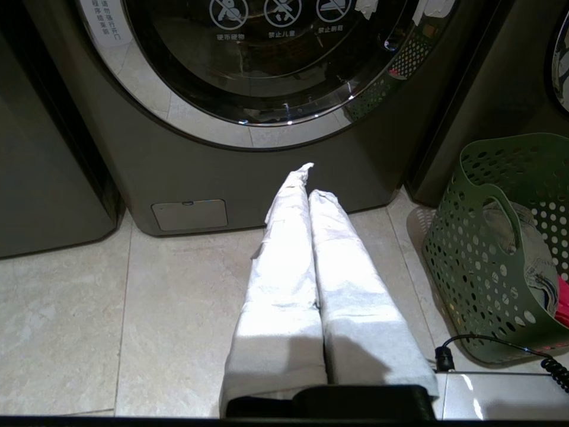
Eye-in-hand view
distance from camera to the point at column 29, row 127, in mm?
665 mm
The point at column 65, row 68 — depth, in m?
0.582 m
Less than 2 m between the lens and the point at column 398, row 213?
Yes
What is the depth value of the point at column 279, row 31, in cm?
59.8 cm
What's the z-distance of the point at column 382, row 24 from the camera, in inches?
24.9 in
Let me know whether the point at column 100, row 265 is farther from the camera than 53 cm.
Yes
